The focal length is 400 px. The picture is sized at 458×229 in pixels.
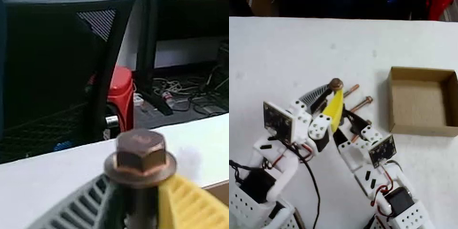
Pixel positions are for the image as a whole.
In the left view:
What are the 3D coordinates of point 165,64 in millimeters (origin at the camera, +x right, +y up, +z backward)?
(265, 261, -2077)

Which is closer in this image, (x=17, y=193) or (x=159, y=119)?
(x=17, y=193)

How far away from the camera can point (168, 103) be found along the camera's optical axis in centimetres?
193.1

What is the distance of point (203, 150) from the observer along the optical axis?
547mm

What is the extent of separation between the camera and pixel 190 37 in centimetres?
200.0

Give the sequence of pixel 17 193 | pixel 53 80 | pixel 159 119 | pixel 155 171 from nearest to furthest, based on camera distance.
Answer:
pixel 155 171, pixel 17 193, pixel 53 80, pixel 159 119

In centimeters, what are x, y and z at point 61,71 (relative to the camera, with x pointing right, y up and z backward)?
(-8.5, 7.1, -65.7)

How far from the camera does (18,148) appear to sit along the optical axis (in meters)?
0.719

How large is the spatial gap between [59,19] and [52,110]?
0.197m

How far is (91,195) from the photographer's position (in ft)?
0.354

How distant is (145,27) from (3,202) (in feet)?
4.881

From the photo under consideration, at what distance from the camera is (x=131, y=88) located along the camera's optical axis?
145.4cm

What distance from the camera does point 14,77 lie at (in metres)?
0.599

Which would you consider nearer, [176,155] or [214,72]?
[176,155]

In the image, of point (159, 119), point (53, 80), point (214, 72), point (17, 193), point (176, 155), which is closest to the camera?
point (17, 193)

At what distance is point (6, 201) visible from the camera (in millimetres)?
454

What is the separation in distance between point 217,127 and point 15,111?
1.048 ft

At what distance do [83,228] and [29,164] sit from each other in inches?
17.08

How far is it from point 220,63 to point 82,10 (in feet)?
4.860

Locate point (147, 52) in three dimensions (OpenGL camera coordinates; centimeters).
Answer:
(15.3, 29.2, -186.3)

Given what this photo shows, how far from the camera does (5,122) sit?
0.655 m

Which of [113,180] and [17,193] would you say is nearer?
[113,180]

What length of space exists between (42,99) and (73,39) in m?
0.120
